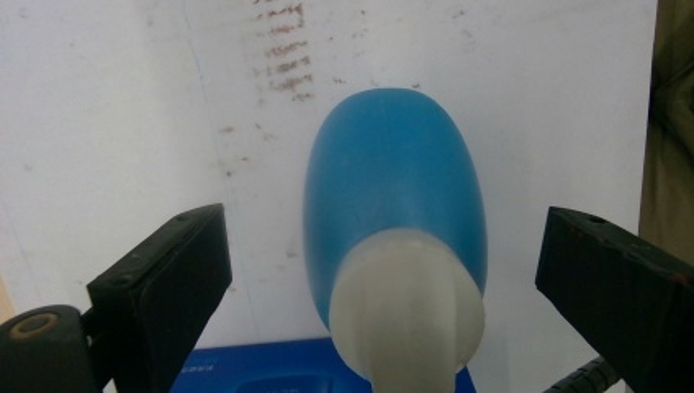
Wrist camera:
Operator: What is the depth value of the bottle near (x=395, y=203) (centimetres)?
Robot: 8.7 cm
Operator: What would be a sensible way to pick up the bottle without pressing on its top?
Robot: Grip its body gently from both sides.
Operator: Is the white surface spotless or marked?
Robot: The white surface is marked with dark smudges and specks.
Operator: Kindly provide the distance between the white cap near (x=410, y=308) and pixel (x=506, y=131). Report lengths in centimetres.
Robot: 21.6 cm
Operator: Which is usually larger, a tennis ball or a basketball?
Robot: A basketball is larger than a tennis ball.
Operator: Given 3.8 cm, is pixel (x=392, y=275) nearer the camera than that?
Robot: no
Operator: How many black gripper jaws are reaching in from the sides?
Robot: There are two black gripper jaws.
